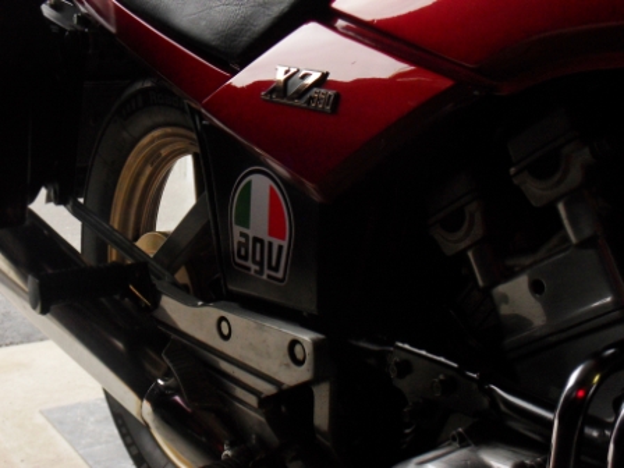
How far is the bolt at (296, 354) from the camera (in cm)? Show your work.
Opposite edges: (293, 339), (300, 366)
Physical span ≈ 2.4 cm
Span in pixels = sqrt((300 - 293)^2 + (366 - 339)^2) = 28 px
Focal length ≈ 940 px
Distance from the camera = focal length * physical span / span in pixels = 940 * 2.4 / 28 = 80.6 cm
